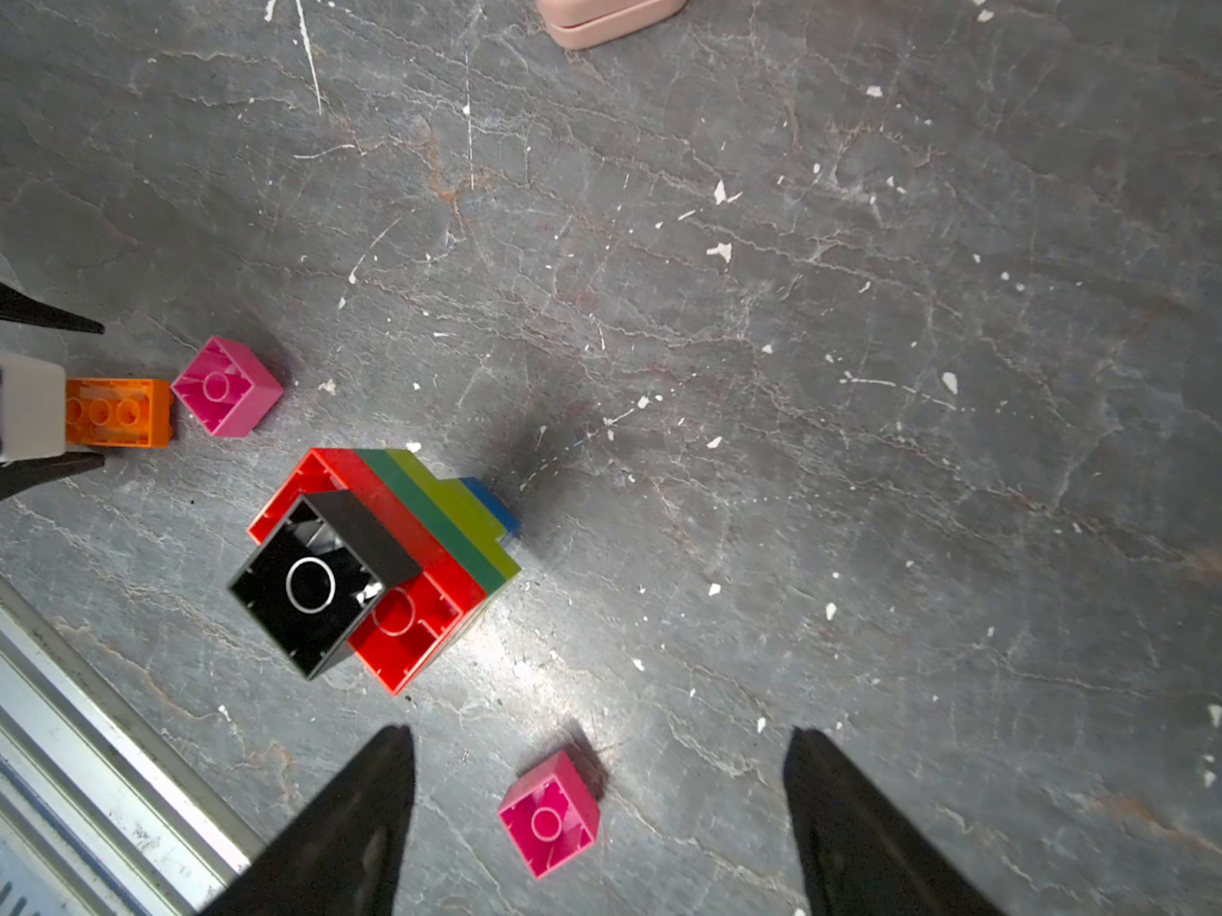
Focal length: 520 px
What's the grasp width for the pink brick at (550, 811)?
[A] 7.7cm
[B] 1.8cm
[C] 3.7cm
C
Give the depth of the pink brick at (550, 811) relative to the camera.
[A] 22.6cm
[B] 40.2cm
A
